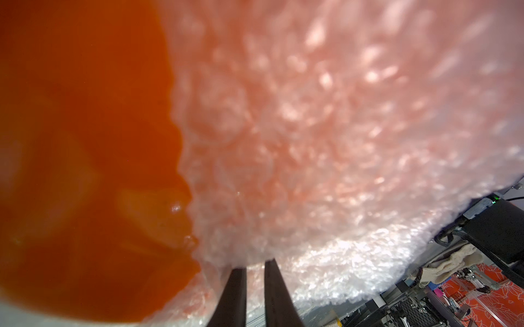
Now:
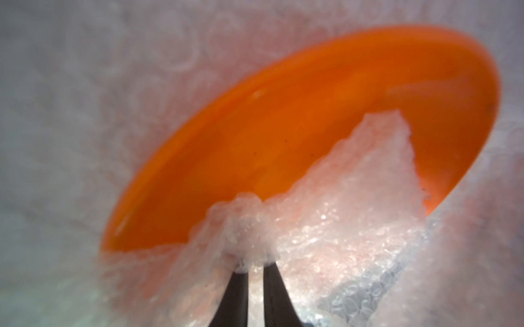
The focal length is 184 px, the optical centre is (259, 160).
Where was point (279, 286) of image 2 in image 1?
on the gripper
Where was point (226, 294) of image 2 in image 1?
on the gripper
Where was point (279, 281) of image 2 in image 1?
on the gripper
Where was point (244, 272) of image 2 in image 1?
on the gripper
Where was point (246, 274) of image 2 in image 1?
on the gripper
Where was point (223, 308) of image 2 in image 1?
on the gripper
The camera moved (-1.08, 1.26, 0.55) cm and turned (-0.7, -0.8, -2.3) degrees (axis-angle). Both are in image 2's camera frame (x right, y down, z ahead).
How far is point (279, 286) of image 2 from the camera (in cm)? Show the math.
Match in image 1: it moves with the camera, so can't triangulate
Depth by eye ~ 7.2 cm
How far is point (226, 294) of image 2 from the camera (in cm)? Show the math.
Match in image 1: it moves with the camera, so can't triangulate
Depth by eye ~ 6.8 cm
